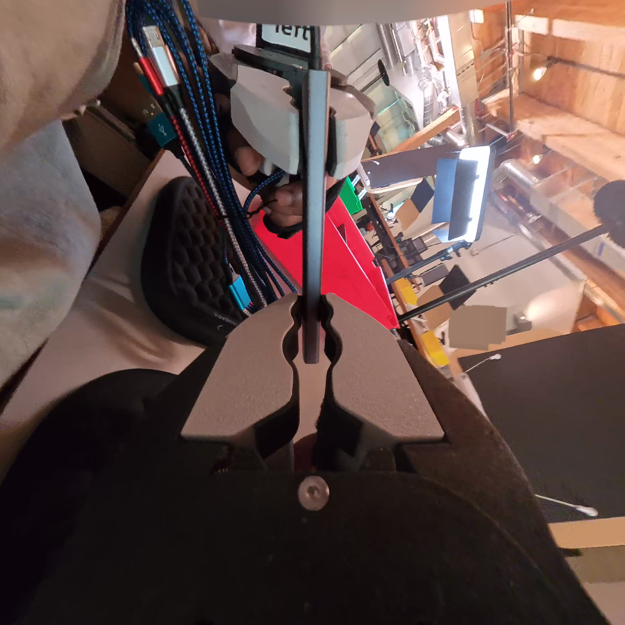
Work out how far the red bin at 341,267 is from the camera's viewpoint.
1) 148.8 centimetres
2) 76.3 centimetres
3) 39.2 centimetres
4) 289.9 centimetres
3)
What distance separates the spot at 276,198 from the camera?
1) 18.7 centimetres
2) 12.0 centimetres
1)
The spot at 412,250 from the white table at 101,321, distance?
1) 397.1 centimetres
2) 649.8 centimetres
1)
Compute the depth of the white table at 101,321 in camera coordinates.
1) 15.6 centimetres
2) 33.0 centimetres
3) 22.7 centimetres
1)
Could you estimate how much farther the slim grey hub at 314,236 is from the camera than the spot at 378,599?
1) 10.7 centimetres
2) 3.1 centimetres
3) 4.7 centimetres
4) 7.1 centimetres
4)
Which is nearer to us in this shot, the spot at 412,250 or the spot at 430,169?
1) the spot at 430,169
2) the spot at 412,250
1)
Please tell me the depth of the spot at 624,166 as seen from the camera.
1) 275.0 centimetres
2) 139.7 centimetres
1)
